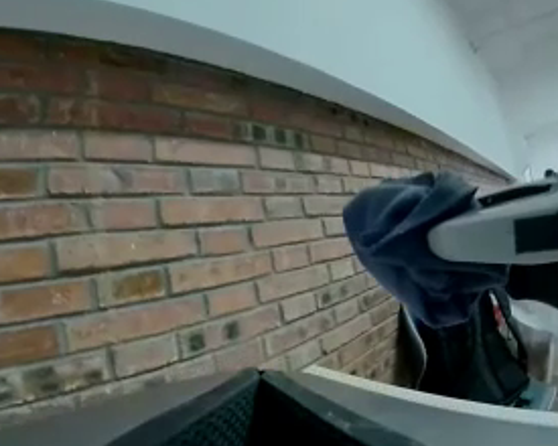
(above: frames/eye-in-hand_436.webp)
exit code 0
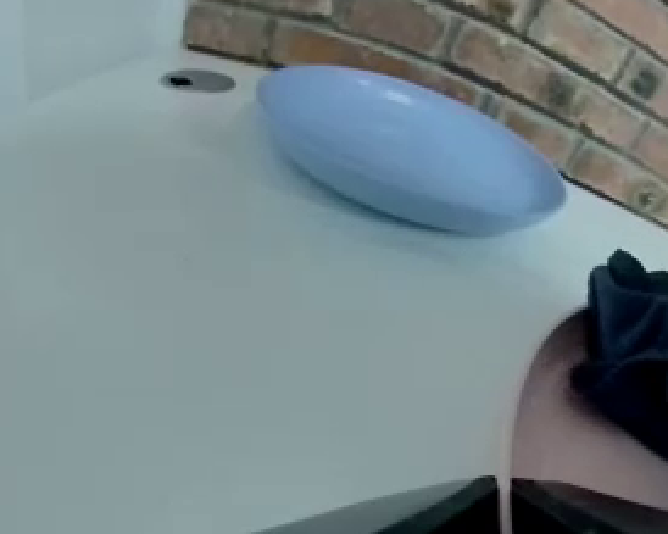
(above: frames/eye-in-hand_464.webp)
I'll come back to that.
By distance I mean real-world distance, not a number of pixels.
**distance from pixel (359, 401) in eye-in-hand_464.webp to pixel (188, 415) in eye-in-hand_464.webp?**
58 mm

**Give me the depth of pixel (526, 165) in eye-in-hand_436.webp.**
4198 mm

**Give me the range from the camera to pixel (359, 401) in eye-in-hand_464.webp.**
132 mm

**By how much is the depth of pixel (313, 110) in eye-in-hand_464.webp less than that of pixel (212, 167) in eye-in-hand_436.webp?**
276 mm

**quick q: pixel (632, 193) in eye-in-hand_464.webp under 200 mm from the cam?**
No

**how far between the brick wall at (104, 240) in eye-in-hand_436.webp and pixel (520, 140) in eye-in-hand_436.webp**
5723 mm

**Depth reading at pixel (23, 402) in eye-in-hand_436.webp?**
310 mm

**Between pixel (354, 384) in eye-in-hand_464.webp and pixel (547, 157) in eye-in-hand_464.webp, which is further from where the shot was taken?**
Pixel (547, 157) in eye-in-hand_464.webp

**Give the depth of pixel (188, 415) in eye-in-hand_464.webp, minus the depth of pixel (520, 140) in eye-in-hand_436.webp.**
-4055 mm

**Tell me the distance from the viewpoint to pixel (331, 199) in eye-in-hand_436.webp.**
844 mm

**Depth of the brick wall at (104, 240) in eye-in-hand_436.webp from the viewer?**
432 mm

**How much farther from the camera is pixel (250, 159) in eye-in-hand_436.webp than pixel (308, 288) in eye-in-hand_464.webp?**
489 mm

